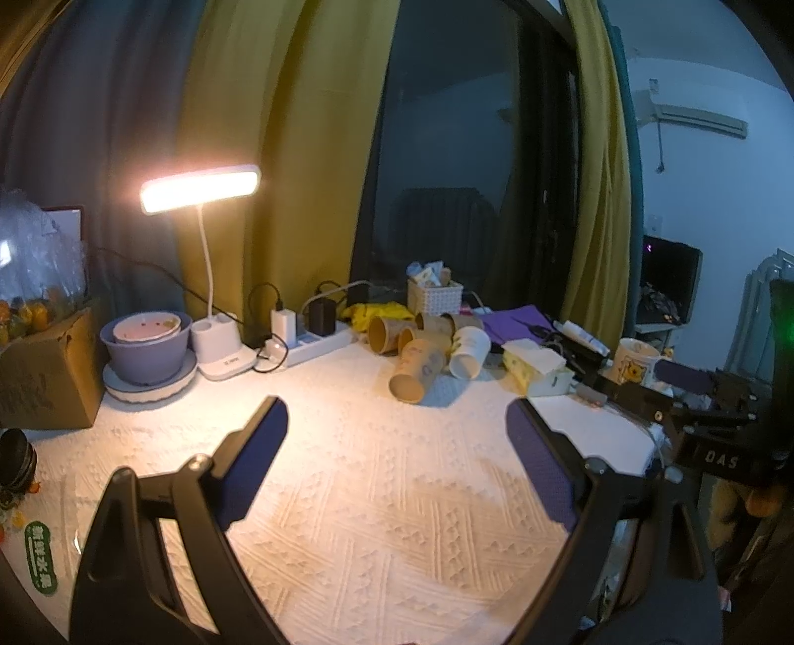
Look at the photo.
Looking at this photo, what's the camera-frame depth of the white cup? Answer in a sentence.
Seen from the camera, the white cup lies at a depth of 48.3 cm.

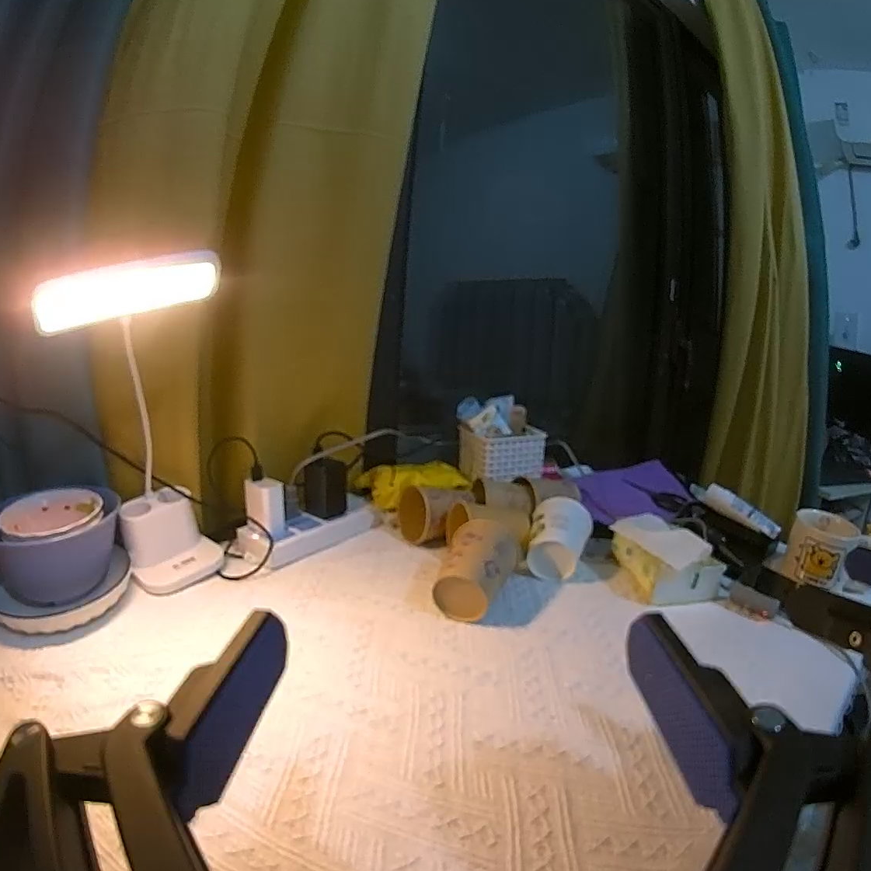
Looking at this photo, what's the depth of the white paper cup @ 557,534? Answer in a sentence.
Seen from the camera, the white paper cup @ 557,534 lies at a depth of 48.4 cm.

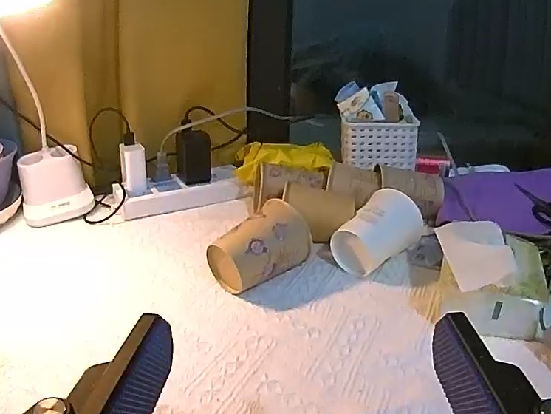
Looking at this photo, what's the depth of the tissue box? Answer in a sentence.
Seen from the camera, the tissue box lies at a depth of 33.2 cm.

